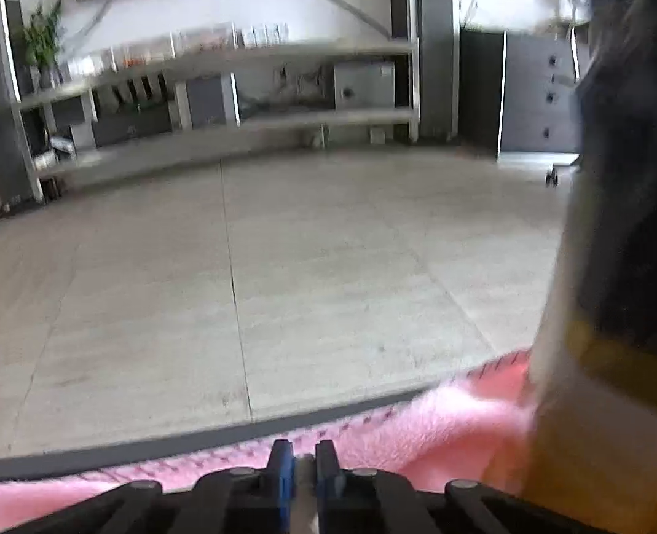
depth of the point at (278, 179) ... 169 centimetres.
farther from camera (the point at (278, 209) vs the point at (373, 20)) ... The point at (373, 20).
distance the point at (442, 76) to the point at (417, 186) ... 66 centimetres.
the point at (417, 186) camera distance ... 159 centimetres.
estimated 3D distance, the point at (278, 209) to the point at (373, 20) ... 110 centimetres.
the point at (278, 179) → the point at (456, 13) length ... 112 centimetres.
